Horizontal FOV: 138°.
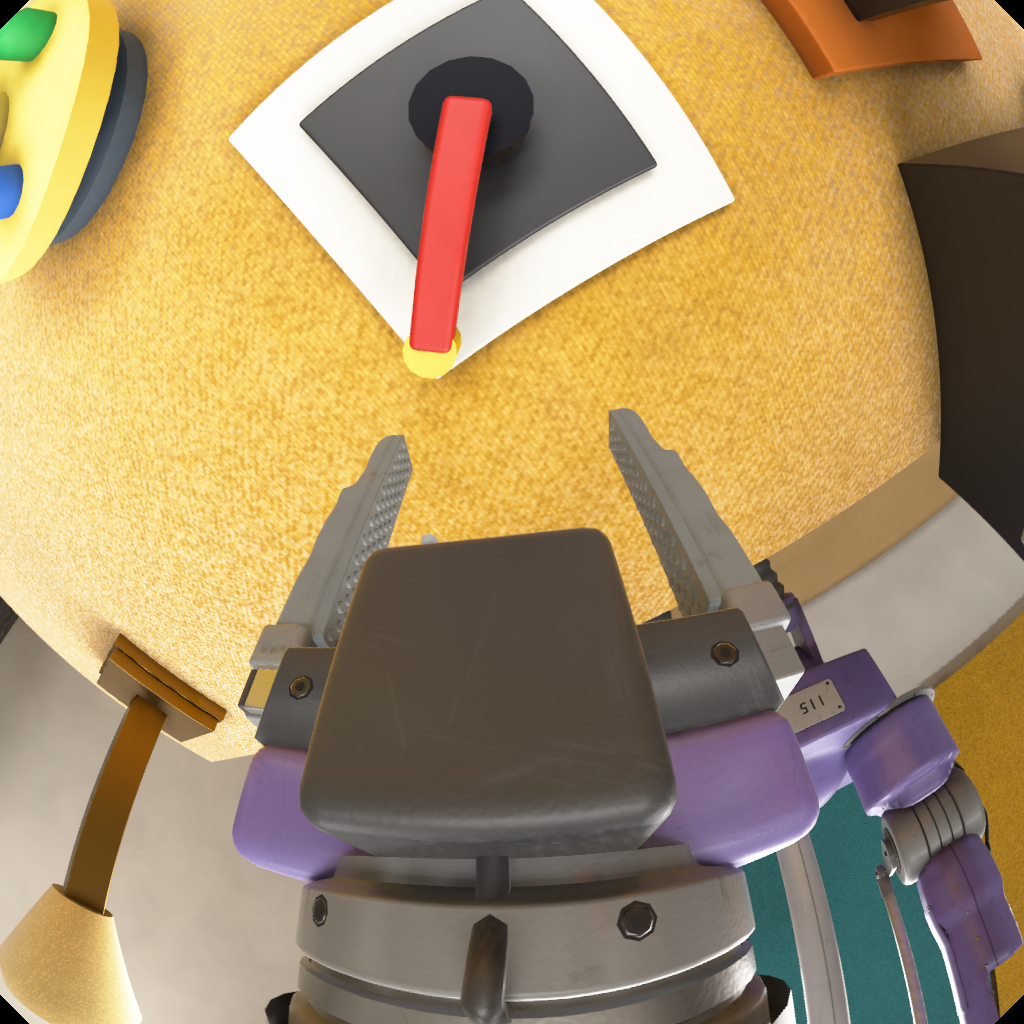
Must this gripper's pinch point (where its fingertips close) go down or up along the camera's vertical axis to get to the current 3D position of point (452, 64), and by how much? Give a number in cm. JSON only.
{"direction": "up", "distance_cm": 12.6}

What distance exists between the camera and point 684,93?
113 millimetres

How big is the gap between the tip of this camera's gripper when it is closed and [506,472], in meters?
0.065

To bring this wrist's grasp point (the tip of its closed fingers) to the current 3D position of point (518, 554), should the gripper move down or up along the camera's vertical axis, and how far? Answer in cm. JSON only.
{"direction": "down", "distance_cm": 3.4}

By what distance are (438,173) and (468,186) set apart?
0.011m

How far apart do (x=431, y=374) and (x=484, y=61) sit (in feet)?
0.405

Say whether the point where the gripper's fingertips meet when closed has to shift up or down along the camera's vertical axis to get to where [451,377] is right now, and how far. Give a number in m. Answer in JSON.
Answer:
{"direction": "up", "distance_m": 0.037}

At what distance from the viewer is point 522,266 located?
0.162 metres

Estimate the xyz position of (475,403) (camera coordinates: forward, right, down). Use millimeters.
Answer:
(207, -18, -54)

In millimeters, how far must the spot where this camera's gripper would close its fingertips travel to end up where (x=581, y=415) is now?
63

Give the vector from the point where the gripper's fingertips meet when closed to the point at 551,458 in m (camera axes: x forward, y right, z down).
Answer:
(0.060, 0.023, 0.000)

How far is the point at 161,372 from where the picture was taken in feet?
0.596

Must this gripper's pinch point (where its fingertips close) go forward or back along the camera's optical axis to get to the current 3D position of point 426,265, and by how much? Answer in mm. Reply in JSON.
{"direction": "back", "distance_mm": 43}

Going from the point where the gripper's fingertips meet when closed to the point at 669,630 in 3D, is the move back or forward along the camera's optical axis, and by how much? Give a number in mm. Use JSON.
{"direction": "back", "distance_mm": 104}

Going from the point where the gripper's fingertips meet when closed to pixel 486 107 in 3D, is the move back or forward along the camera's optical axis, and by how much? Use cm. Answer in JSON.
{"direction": "back", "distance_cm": 7.5}

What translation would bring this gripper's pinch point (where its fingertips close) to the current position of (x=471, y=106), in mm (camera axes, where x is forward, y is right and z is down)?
(-76, -11, -100)

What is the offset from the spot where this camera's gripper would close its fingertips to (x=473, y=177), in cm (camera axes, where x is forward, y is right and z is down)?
(-6.0, -1.1, -7.9)

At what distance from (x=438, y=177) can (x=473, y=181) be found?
1.1cm

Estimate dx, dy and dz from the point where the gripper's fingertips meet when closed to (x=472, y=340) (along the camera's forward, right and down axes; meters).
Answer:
(0.015, -0.016, -0.049)

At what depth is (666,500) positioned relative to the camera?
107mm
